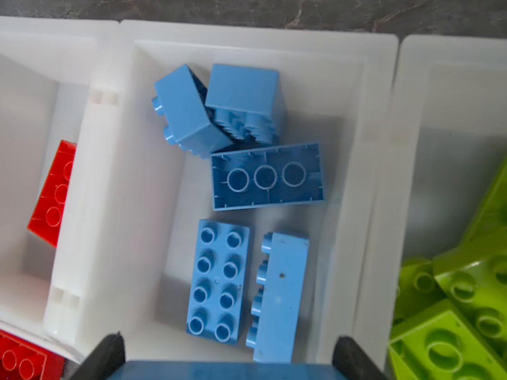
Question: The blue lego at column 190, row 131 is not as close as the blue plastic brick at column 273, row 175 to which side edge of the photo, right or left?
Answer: right

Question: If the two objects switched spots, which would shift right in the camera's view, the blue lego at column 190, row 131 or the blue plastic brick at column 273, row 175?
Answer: the blue lego

